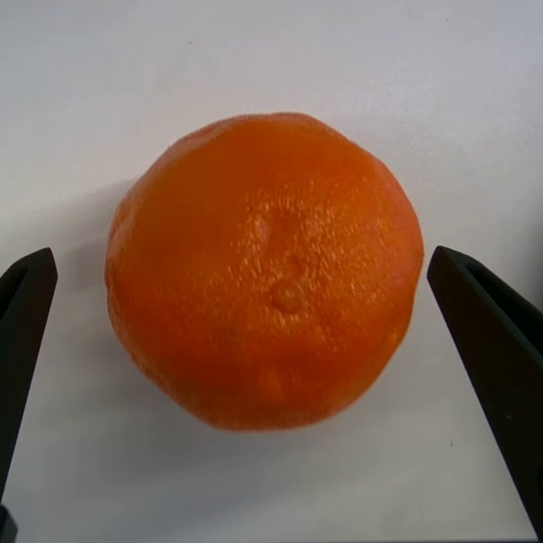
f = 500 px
The orange measures 6.2 centimetres across.
The distance between the camera and the orange comes out to 8.7 centimetres.
